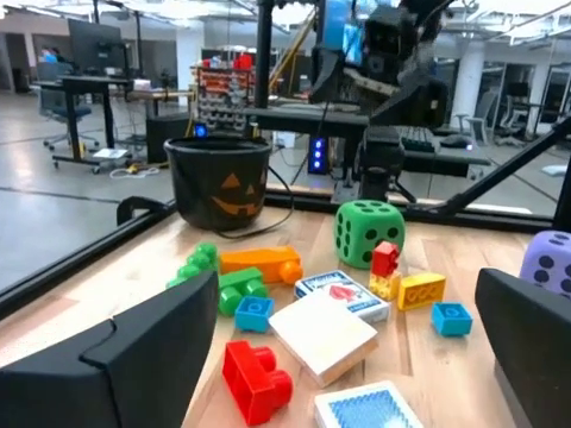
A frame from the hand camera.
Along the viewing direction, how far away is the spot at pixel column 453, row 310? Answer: approx. 0.402 metres
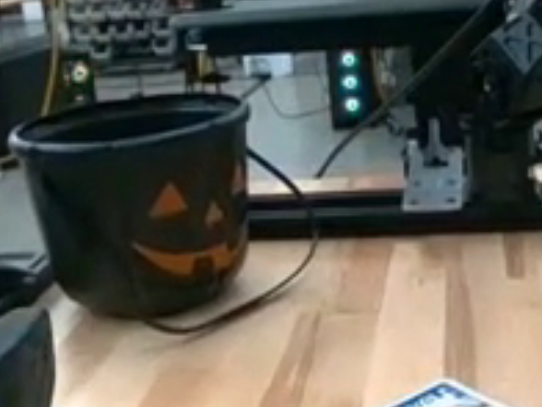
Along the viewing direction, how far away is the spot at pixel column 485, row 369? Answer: approx. 0.535 metres
